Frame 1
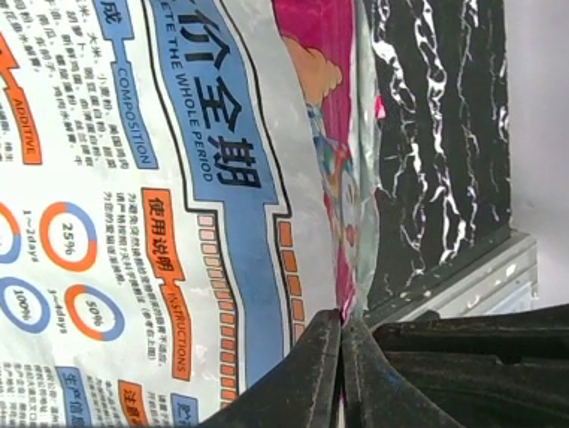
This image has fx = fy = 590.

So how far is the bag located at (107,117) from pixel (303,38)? Estimated: 2.9 inches.
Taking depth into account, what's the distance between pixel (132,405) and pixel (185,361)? Close to 1.5 inches.
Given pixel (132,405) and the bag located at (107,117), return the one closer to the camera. Going with the bag located at (107,117).
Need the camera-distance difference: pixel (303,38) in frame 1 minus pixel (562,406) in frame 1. That's about 1.2 inches.
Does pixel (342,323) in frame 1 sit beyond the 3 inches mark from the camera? Yep
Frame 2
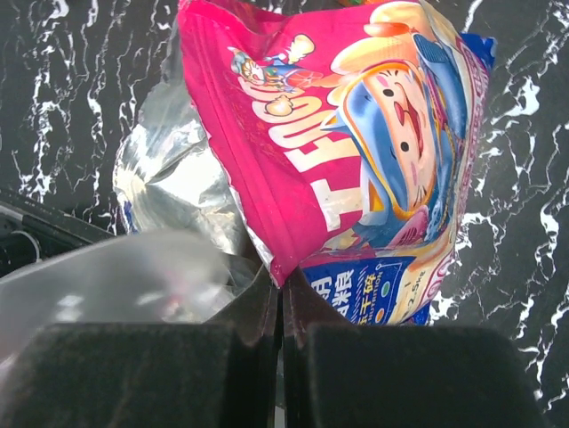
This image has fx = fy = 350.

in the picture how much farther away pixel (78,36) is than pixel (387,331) Depth difference is 17.6 inches.
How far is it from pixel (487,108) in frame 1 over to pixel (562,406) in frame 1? Close to 21.7 inches.
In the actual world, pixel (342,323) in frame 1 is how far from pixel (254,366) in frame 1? That's roughly 2.8 inches.
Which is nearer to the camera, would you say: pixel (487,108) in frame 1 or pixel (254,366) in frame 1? Pixel (254,366) in frame 1 is closest.
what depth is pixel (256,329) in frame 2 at It's 2.9 inches away.
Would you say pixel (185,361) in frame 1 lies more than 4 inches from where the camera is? Yep
